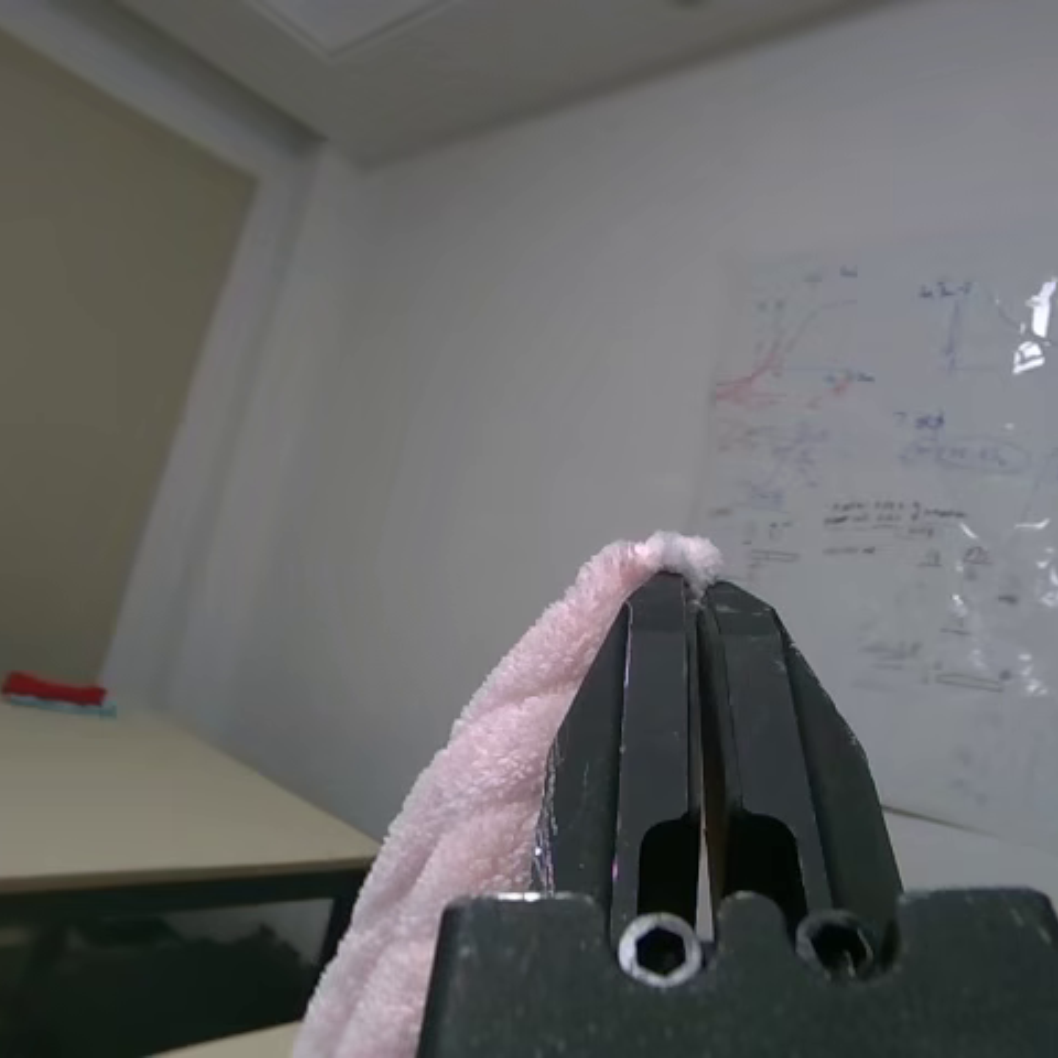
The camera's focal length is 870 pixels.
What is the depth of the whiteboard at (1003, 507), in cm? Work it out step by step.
True size ~ 92.9 cm
Opposite edges: (1003, 232), (1003, 834)
Size in pixels = 834 - 232 = 602 px
Distance from the camera = focal length * true size / size in pixels = 870 * 92.9 / 602 = 134.3 cm
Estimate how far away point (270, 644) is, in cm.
241.9
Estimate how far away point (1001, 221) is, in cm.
140.2
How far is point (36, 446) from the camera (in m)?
2.225
